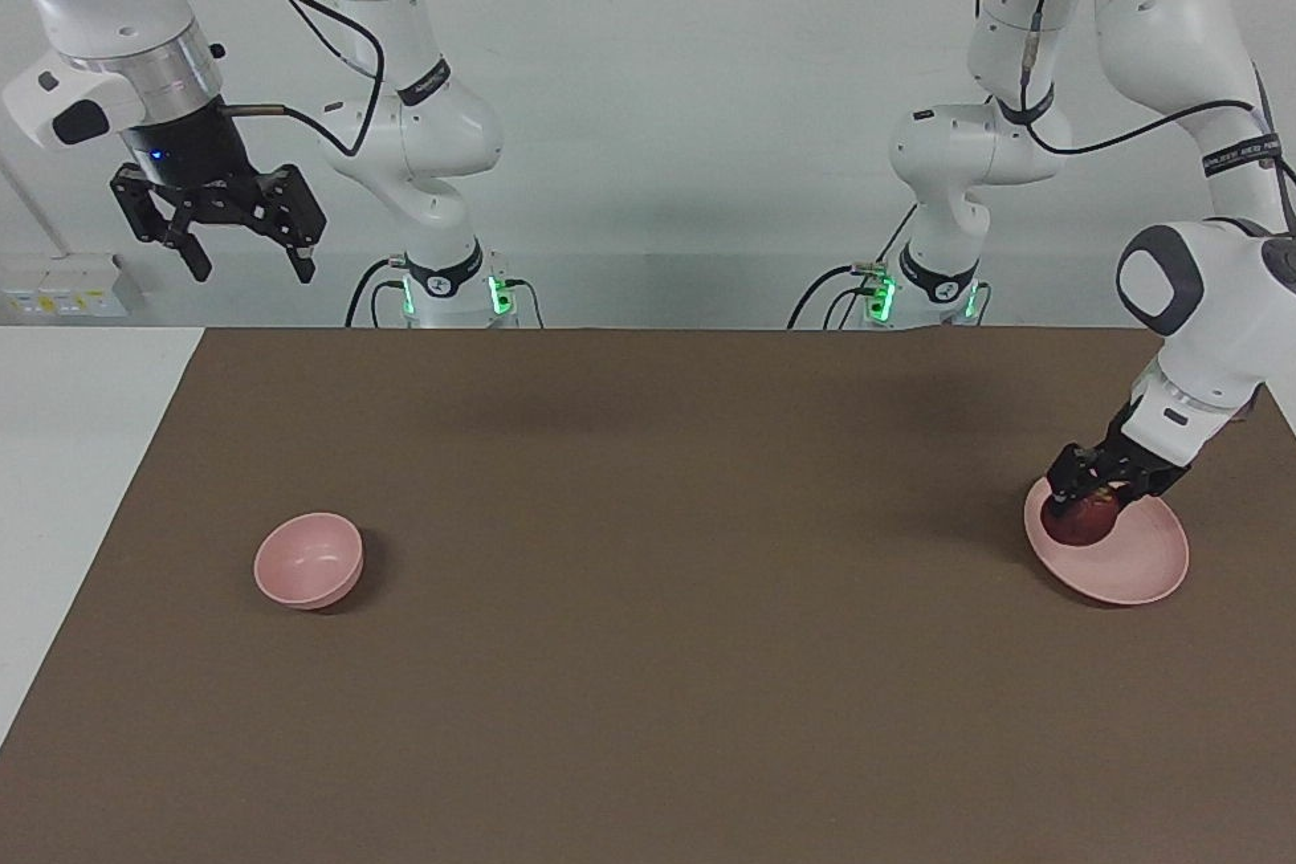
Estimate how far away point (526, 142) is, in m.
1.683
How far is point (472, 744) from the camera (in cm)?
86.8
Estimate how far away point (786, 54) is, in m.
1.548
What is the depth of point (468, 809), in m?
0.828
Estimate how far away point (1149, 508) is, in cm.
103.8
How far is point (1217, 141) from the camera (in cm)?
80.1
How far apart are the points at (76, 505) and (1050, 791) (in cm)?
120.7
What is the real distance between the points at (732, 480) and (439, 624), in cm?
41.0
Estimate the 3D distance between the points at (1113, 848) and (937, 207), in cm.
85.9
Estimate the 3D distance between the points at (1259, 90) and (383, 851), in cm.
111.5
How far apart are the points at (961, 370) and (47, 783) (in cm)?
122.0
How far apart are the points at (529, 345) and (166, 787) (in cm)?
71.3
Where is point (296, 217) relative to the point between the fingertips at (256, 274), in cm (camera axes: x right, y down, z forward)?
6.5, -2.9, -6.4
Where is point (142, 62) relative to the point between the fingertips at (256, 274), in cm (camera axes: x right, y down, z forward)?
2.4, -8.9, -18.9
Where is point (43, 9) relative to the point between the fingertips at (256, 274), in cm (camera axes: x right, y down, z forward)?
-2.0, -10.8, -21.5
